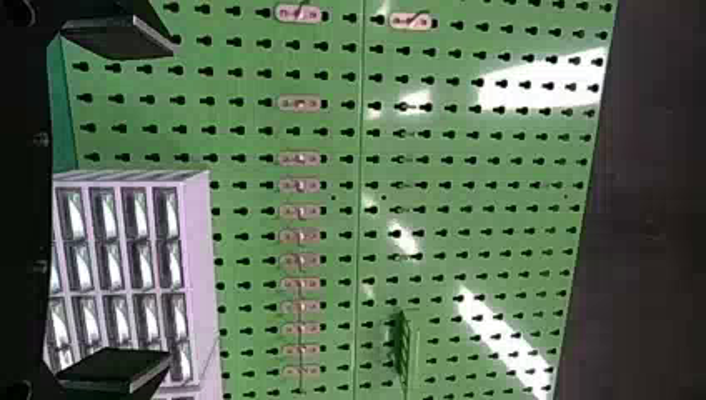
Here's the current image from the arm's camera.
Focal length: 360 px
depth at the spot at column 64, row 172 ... 577 mm
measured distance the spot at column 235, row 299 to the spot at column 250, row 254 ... 98 mm
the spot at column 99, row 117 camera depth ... 607 mm
